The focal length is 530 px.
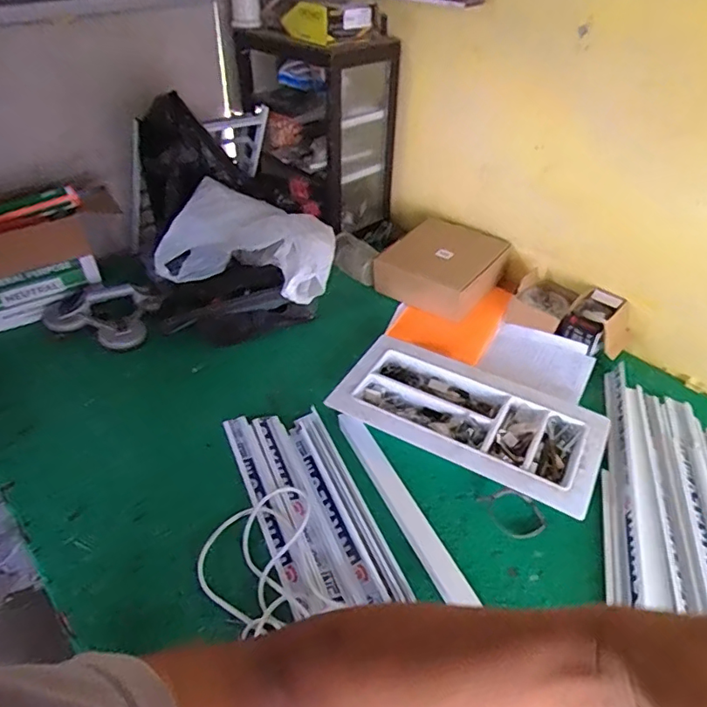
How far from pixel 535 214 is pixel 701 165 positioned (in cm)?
33.9

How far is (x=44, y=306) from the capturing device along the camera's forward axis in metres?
1.155

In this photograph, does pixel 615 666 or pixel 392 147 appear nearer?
pixel 615 666

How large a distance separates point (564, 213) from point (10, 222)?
117.8 centimetres

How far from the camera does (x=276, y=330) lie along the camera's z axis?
120.3 cm

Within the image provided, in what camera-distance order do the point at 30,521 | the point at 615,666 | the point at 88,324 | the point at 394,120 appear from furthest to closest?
the point at 394,120 → the point at 88,324 → the point at 30,521 → the point at 615,666

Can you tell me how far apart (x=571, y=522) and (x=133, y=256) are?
4.054 feet

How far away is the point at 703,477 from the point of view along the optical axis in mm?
949

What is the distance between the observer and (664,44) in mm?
972

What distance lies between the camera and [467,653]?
28.6cm

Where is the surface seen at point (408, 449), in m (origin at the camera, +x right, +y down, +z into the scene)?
(0.100, 0.175, 0.970)

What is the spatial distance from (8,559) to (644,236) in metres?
1.736

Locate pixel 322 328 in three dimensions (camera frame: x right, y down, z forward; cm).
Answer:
(-7.0, -5.7, 120.3)

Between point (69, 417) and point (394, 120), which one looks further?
point (394, 120)

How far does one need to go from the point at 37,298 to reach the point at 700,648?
1285 millimetres

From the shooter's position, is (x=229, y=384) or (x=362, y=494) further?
(x=229, y=384)

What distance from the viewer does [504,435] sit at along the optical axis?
1.002 meters

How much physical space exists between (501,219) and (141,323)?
35.16 inches

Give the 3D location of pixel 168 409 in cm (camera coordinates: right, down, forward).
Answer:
(-36.4, 11.1, 104.4)

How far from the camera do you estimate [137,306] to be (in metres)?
1.238

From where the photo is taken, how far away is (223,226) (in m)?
1.162

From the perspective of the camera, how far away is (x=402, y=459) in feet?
3.184

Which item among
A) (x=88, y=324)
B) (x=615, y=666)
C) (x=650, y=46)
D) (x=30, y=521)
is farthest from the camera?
(x=88, y=324)
